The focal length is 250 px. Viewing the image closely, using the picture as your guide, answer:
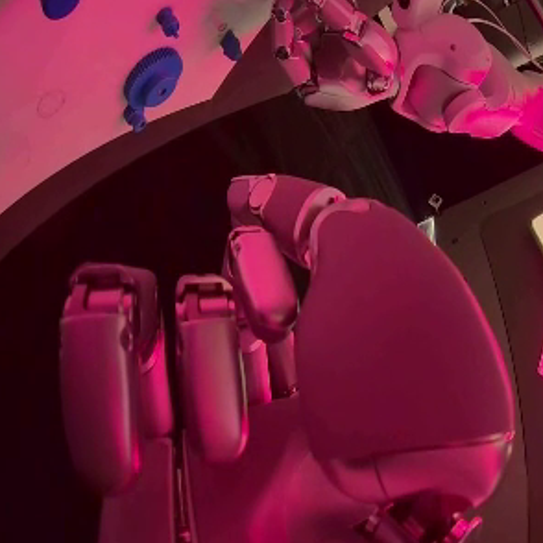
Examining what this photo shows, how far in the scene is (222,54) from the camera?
0.867 feet

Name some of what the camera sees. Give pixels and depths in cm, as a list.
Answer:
- gear (152, 76): 18.7 cm

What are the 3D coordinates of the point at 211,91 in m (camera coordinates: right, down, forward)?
(-0.099, -0.218, 0.340)

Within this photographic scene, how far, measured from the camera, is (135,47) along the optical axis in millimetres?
155

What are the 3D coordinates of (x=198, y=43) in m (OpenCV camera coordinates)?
(-0.083, -0.186, 0.212)

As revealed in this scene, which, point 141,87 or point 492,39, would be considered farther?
point 492,39

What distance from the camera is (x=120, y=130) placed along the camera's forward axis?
23.9 centimetres

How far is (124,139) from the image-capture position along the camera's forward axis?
27.2cm

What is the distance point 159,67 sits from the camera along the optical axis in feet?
0.608

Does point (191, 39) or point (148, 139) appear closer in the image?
point (191, 39)

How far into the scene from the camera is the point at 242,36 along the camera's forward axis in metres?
0.251

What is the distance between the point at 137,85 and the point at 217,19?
93 millimetres

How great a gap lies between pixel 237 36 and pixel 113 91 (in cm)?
15.4

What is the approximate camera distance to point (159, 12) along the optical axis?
14.0cm

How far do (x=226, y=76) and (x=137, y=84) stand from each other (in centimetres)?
18.8

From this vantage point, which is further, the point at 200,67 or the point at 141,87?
the point at 200,67

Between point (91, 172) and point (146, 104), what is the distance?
0.419 feet

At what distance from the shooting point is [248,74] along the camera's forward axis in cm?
38.1
